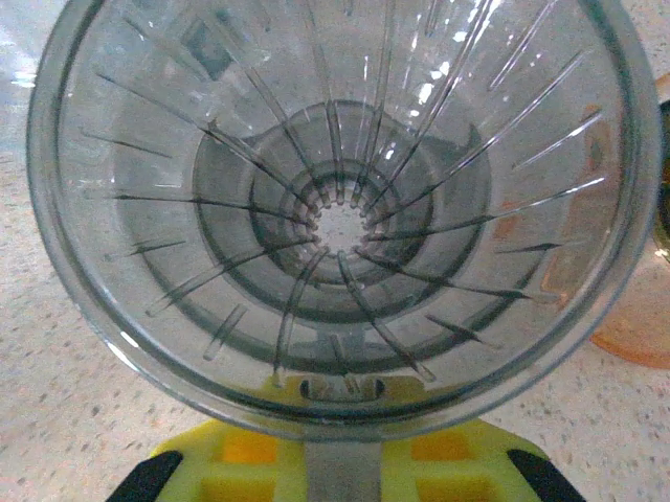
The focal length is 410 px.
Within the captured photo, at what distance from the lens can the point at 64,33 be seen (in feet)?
0.220

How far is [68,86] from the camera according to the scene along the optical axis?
0.067 m

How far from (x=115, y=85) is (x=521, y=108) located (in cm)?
7.9

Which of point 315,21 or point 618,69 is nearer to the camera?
point 618,69

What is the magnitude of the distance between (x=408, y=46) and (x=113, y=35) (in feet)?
0.200

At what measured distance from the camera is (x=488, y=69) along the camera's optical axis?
0.281ft

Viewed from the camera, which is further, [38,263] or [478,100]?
[38,263]

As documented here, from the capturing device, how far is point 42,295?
21.9cm

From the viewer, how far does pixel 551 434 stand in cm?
18.9

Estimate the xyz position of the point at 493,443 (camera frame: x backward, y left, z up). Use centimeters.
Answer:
(-6.4, -2.5, -3.0)

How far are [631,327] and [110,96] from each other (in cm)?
24.1

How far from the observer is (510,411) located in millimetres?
193

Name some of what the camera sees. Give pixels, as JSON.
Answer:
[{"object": "clear dripper", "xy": [335, 210]}]

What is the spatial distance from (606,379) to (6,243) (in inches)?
12.96

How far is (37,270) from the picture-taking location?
0.737 ft

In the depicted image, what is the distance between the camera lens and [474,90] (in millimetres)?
91

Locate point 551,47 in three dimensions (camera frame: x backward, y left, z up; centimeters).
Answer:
(-7.4, -3.9, 3.8)

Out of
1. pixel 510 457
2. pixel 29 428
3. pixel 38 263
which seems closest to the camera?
pixel 510 457
